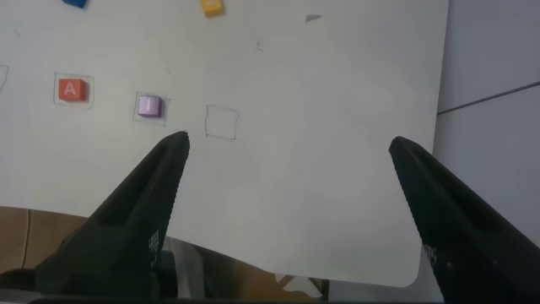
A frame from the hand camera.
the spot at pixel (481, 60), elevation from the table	2.6 inches
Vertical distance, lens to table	17.2 inches
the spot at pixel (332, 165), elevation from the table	0.0 inches
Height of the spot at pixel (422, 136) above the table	0.0 inches
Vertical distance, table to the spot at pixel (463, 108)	1.3 inches
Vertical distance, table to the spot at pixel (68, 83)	0.6 inches
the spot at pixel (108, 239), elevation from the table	13.9 inches
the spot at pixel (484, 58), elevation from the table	2.8 inches
